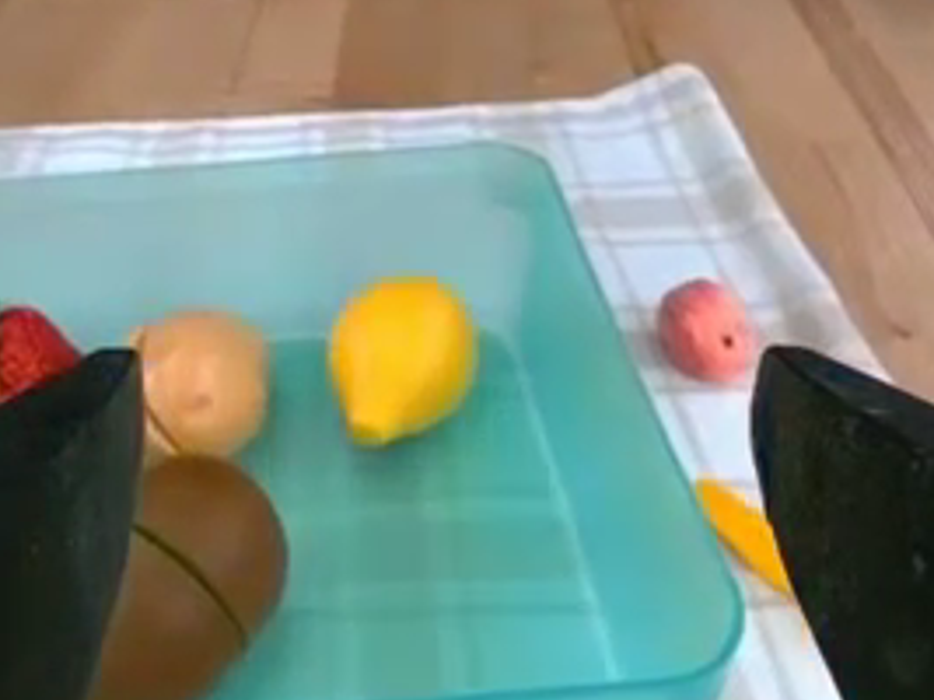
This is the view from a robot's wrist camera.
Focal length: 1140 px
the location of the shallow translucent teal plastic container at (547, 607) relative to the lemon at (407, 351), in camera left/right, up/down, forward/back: 1.3 in to the right, 2.4 in down and 1.2 in back
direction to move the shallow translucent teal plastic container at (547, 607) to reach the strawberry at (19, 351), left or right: left
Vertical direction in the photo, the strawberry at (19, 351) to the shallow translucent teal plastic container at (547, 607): down.
